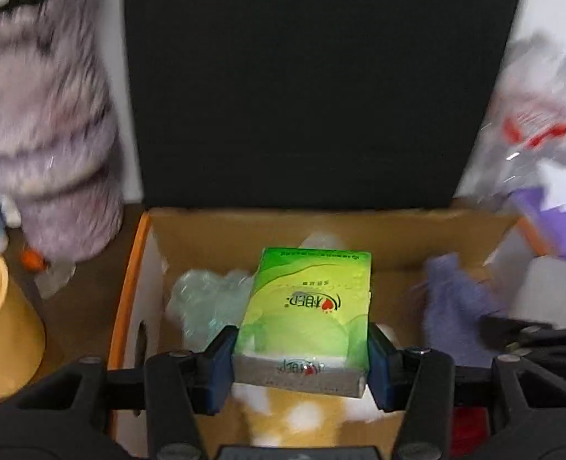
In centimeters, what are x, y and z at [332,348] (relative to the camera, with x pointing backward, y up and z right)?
(-13.4, -4.0, 1.6)

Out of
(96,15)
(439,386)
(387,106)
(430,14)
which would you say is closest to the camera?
(439,386)

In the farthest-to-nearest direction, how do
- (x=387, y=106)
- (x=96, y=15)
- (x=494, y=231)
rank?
1. (x=494, y=231)
2. (x=96, y=15)
3. (x=387, y=106)

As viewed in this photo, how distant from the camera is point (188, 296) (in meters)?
0.280

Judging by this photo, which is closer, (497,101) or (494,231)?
(494,231)

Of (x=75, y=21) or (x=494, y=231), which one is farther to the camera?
(x=494, y=231)

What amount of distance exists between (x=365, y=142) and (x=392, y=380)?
21.4 cm

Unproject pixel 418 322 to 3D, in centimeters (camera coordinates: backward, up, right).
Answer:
(-33.4, -8.0, 11.5)

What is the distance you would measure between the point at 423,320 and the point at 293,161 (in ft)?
0.571

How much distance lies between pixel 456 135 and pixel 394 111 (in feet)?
0.182

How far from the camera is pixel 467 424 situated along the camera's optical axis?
0.759 ft

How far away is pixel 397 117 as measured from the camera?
0.894 feet

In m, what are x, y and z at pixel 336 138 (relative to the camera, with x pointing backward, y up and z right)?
(-0.282, 0.064, 0.037)

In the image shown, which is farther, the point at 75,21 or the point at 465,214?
the point at 465,214

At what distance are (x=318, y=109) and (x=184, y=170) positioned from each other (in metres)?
0.105

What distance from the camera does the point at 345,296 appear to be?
0.152 metres

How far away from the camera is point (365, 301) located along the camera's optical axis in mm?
150

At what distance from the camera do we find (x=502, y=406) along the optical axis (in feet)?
0.241

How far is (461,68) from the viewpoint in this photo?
246 millimetres

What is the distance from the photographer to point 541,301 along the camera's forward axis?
0.184 m

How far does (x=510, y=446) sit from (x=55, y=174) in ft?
1.059

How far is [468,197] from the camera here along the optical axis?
46.1cm

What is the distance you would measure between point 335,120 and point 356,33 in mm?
63
